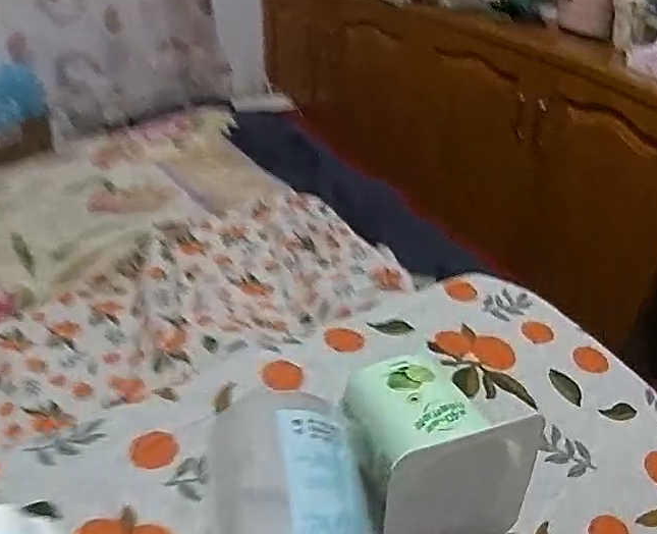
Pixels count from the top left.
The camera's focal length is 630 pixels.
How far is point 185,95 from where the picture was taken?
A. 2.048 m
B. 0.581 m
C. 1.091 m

A

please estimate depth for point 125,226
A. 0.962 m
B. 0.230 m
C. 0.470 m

A

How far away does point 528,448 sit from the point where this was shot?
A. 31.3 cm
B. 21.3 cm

B

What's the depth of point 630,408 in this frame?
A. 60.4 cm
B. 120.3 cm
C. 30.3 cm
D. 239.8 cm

C

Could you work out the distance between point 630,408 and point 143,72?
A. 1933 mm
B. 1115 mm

A

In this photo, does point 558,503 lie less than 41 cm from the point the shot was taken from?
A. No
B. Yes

B

